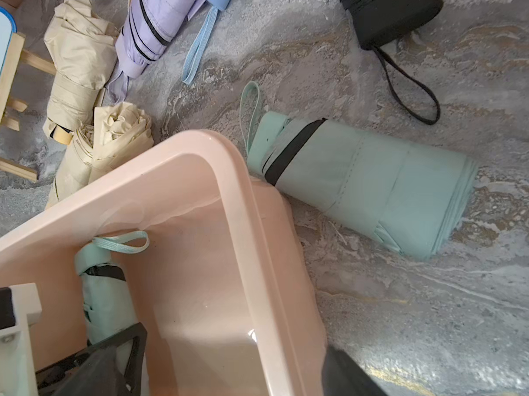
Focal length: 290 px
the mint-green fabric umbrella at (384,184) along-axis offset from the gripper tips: 12 cm.
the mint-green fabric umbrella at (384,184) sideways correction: Right by 11 cm.
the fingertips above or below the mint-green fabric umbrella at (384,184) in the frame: Below.
